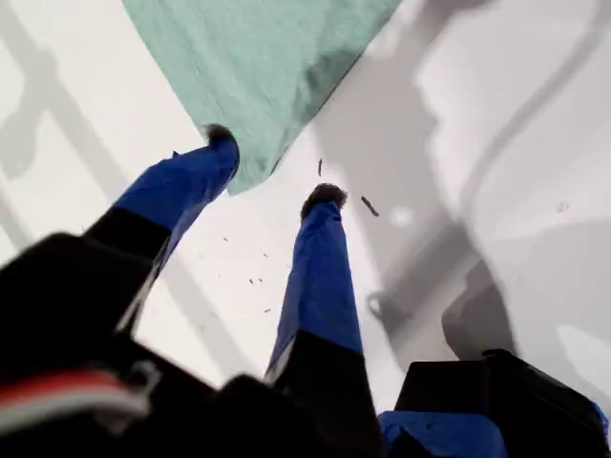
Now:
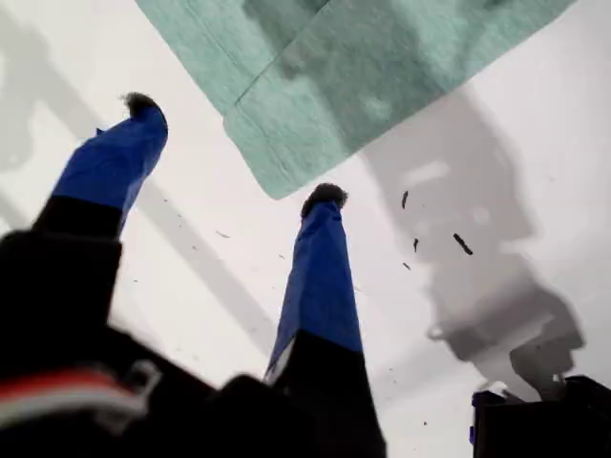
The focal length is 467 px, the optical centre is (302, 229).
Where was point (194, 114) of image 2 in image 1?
[161, 110]
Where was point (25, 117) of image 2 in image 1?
[32, 127]
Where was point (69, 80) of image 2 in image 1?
[70, 91]
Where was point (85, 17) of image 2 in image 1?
[88, 37]
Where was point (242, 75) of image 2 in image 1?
[199, 74]
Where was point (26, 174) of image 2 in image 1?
[25, 180]
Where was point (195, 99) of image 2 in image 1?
[163, 98]
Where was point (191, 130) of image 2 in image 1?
[158, 124]
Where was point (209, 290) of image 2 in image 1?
[166, 287]
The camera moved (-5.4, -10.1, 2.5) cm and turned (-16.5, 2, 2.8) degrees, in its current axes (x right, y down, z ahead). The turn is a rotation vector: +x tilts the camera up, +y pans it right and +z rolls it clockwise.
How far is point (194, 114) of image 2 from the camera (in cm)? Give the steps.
In image 1: (161, 110)
Lens distortion: small
Without the rotation = (161, 110) rotated by (16.5, -2, -2.8) degrees = (114, -43)
Shift in y = -43 - 114 = -157 px
Pixels from centre = -43 - 229 = -272 px
Depth = (focal length * move down - pixels from centre * move ahead) / shift = (467 * (-10.1) - (-272) * 2.5) / (-157) = (-4716.7 - (-680)) / (-157) = -4036.7 / (-157) = 25.7 cm
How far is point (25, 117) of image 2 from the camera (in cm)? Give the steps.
In image 1: (32, 127)
Lens distortion: small
Without the rotation = (32, 127) rotated by (16.5, -2, -2.8) degrees = (-31, -16)
Shift in y = -16 - 117 = -133 px
Pixels from centre = -16 - 229 = -245 px
Depth = (focal length * move down - pixels from centre * move ahead) / shift = (467 * (-10.1) - (-245) * 2.5) / (-133) = (-4716.7 - (-612.5)) / (-133) = -4104.2 / (-133) = 30.9 cm
